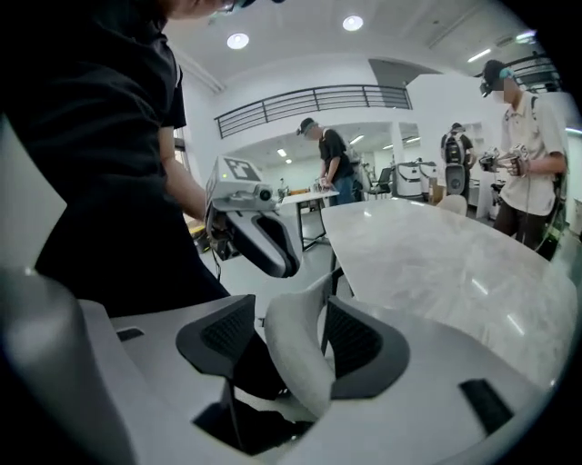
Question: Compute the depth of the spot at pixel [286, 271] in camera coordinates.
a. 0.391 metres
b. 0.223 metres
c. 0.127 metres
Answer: c

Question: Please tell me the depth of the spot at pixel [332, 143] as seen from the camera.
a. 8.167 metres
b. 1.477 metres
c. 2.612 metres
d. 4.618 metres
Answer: b

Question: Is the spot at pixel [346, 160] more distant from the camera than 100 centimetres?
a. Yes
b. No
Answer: a

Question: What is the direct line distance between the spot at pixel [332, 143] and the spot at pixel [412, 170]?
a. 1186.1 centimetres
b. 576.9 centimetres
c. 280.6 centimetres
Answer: c

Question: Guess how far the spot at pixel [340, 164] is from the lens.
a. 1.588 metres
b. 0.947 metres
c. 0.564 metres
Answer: a

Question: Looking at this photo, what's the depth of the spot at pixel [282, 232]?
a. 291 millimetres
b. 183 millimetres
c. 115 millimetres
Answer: b

